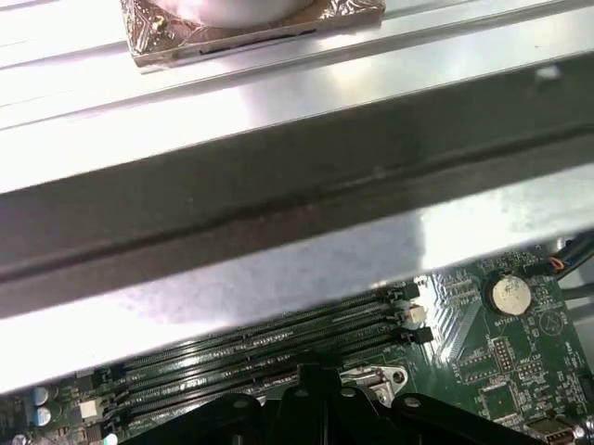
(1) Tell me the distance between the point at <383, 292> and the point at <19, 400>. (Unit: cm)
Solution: 18.1 centimeters
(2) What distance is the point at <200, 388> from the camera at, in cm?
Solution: 17.5 centimeters
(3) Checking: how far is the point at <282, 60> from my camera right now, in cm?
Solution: 22.5 centimeters
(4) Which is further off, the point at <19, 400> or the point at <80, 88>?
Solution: The point at <80, 88>
